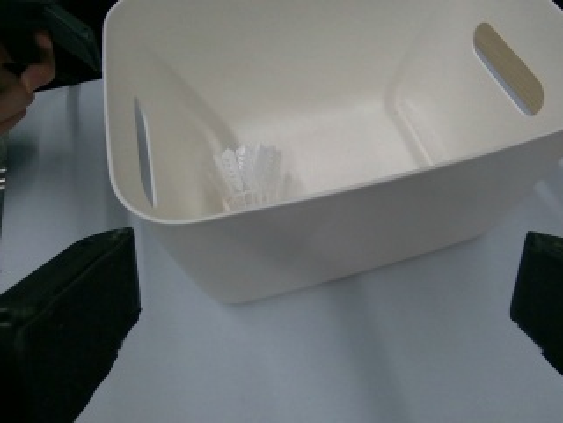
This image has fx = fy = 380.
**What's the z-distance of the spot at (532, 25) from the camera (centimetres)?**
About 23.9 centimetres from the camera.

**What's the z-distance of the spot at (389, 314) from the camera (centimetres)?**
About 28.1 centimetres from the camera.

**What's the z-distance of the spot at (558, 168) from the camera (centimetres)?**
About 33.9 centimetres from the camera.

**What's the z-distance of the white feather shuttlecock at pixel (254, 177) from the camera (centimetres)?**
About 31.0 centimetres from the camera.

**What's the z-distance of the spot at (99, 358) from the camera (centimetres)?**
About 7.0 centimetres from the camera.

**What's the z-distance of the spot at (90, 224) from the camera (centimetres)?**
About 32.9 centimetres from the camera.

